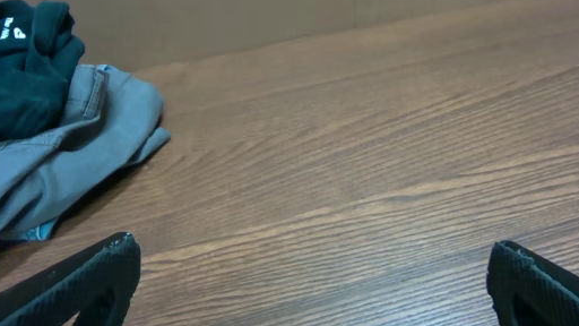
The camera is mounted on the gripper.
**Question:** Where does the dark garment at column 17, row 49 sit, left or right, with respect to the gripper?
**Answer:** left

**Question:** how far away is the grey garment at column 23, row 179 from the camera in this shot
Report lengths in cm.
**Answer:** 28.4 cm

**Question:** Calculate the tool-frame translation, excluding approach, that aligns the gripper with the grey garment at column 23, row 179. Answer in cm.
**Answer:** 22.9 cm left and 9.1 cm down

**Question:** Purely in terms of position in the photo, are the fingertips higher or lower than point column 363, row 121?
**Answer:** lower

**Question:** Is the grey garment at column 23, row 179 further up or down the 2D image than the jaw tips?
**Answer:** up

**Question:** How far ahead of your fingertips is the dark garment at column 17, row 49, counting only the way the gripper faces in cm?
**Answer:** 24.8 cm

